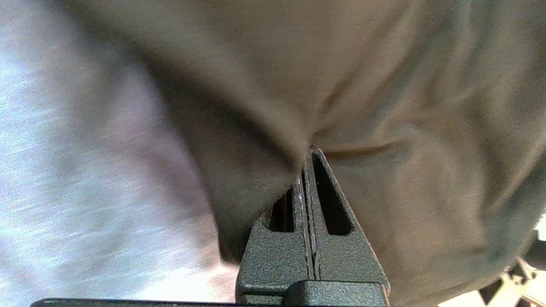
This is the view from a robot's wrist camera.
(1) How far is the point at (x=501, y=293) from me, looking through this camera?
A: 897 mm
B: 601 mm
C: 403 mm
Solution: C
